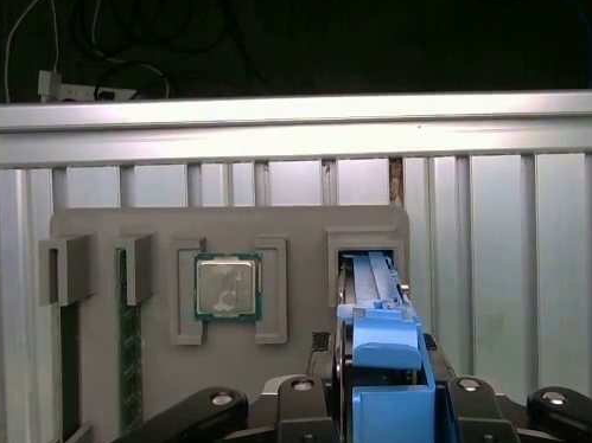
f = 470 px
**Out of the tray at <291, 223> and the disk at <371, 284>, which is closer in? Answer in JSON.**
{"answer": "disk"}

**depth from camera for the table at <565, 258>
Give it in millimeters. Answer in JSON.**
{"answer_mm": 286}

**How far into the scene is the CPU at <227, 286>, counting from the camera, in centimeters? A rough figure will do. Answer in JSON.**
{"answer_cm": 26}

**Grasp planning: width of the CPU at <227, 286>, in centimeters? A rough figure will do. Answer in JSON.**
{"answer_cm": 4}

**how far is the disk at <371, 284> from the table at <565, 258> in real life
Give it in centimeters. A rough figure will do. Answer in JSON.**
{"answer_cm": 16}

